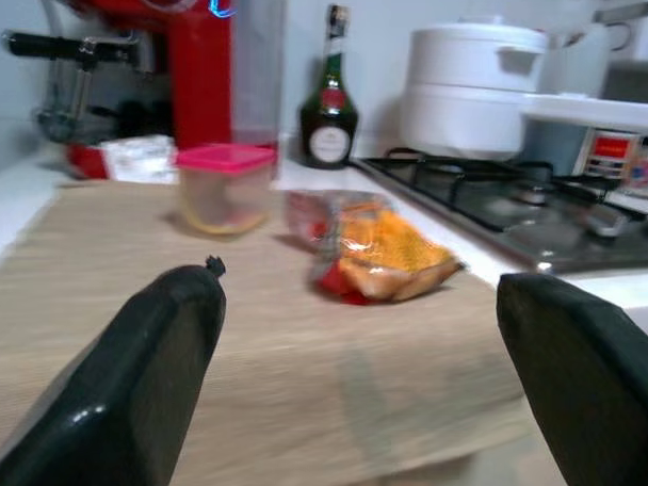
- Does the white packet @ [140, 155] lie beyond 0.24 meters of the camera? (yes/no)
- Yes.
